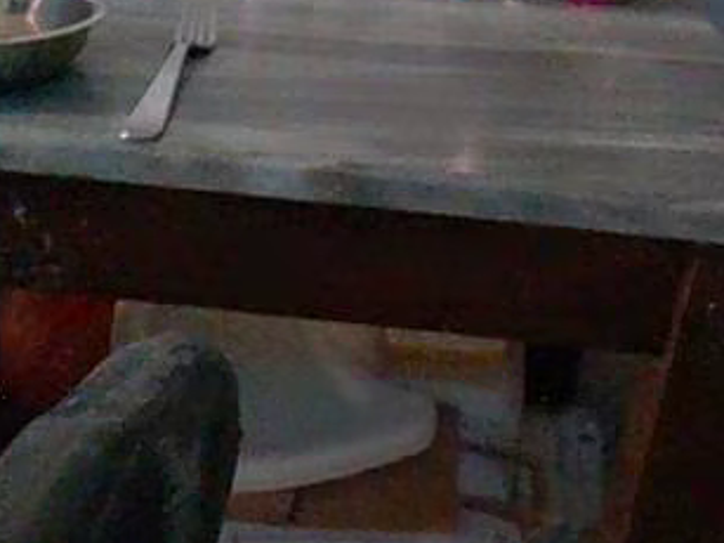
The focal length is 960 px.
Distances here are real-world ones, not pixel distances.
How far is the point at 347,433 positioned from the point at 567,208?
53.6 centimetres

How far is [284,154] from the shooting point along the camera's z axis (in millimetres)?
402

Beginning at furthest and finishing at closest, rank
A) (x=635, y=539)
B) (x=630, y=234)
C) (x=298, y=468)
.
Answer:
(x=298, y=468)
(x=635, y=539)
(x=630, y=234)

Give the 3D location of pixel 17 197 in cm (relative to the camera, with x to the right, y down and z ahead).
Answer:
(-14.6, -3.1, 42.7)

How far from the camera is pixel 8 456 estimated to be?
0.246 feet

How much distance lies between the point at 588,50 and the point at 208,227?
11.65 inches

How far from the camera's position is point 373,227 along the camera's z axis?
0.407 m

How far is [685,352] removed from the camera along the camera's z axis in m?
0.437

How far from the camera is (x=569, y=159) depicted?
0.417m

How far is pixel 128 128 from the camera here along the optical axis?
0.415 metres

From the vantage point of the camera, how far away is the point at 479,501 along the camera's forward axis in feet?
2.846

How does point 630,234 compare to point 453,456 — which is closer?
point 630,234

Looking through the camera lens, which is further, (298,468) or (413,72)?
(298,468)

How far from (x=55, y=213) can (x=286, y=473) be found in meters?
0.484

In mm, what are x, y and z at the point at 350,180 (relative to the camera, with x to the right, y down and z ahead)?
(-4, -37, 396)

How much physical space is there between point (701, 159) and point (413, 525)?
1.661 ft

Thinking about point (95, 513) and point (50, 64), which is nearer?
point (95, 513)

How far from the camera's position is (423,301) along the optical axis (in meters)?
0.431

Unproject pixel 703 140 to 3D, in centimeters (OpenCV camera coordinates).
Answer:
(16.5, -6.3, 45.1)

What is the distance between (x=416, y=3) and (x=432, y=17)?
0.035 meters

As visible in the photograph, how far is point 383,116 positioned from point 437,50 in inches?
5.20

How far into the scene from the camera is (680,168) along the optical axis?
1.367 ft

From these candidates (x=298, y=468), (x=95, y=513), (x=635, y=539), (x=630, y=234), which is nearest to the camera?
(x=95, y=513)
